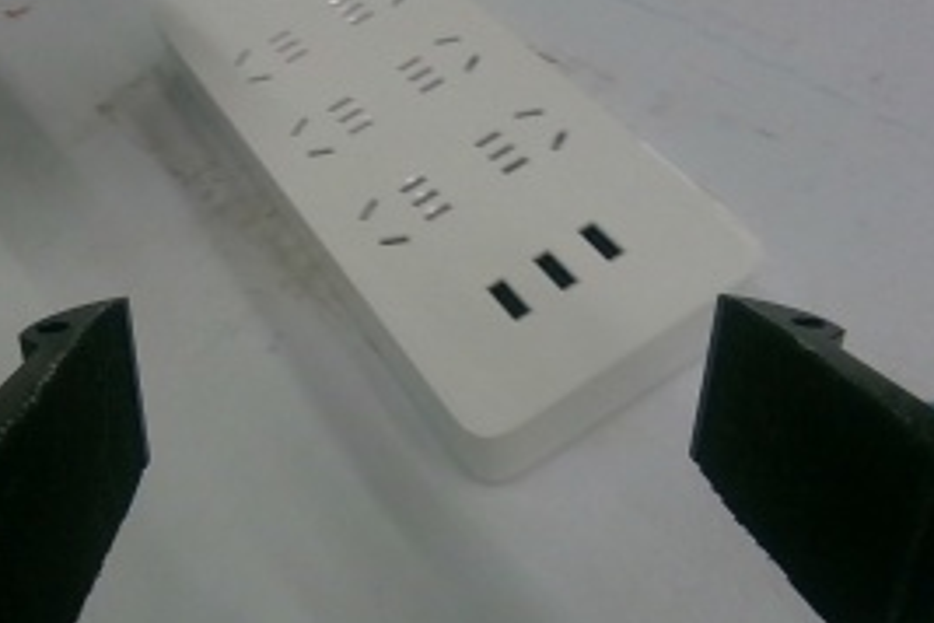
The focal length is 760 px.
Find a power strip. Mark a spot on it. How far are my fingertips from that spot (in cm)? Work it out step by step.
Where the fingertips would meet: at (419, 428), depth ≈ 11.2 cm
Power strip: at (533, 253), depth ≈ 19.2 cm
Forward = object depth - fingertip depth = 19.2 - 11.2 = 8.0 cm
Right of the fingertips ≈ 3.5 cm
Down from the fingertips ≈ -3.9 cm
Distance = √(forward² + right² + down²) = √(8.0² + 3.5² + (-3.9)²) = 9.6 cm
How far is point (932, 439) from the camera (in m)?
0.072
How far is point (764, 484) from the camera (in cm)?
9.6
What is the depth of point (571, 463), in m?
0.196
